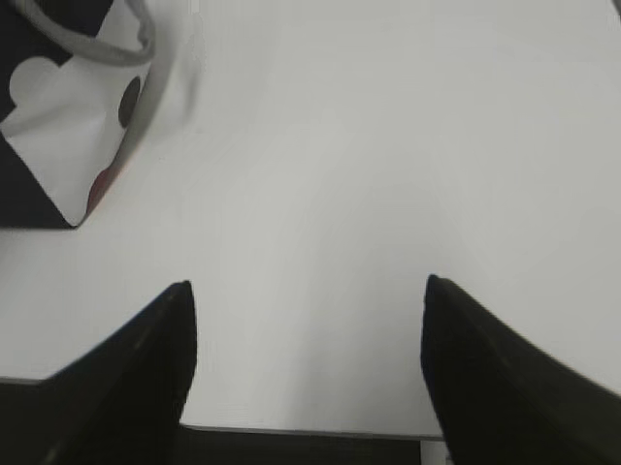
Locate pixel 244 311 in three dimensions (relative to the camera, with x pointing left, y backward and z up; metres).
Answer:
(0.052, -0.359, -0.073)

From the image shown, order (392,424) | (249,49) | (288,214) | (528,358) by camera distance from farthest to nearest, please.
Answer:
(249,49), (288,214), (392,424), (528,358)

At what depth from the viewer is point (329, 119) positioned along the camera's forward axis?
464 mm

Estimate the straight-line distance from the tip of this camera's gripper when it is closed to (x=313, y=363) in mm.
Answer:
228

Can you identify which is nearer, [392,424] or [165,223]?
[392,424]

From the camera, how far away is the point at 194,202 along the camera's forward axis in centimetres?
41.8

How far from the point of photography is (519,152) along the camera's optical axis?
0.428m

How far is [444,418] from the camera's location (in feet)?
0.348

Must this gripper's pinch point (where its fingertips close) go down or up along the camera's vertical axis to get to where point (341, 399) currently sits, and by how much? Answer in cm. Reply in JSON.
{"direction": "down", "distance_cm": 9.9}

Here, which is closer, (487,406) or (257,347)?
(487,406)

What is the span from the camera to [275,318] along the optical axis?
0.355 meters

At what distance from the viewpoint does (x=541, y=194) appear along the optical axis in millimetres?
402

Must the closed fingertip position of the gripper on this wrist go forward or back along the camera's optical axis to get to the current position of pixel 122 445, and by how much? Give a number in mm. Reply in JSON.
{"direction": "back", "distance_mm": 45}

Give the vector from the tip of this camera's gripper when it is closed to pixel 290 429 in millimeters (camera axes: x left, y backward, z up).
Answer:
(13, -191, -115)

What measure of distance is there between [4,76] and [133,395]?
322 millimetres

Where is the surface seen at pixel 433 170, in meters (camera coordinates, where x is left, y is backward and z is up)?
(-0.107, -0.422, 0.039)

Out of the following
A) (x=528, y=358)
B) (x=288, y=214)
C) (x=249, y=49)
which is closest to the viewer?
(x=528, y=358)

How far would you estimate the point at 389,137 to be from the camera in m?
0.447

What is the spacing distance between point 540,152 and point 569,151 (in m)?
0.024

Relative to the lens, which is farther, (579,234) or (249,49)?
(249,49)

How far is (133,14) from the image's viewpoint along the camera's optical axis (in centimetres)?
40.7

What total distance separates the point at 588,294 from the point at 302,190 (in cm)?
23.6

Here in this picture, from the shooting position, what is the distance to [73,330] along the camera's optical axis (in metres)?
0.359

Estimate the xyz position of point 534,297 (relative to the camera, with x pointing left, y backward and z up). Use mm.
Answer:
(-163, -352, -61)

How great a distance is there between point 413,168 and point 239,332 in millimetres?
207
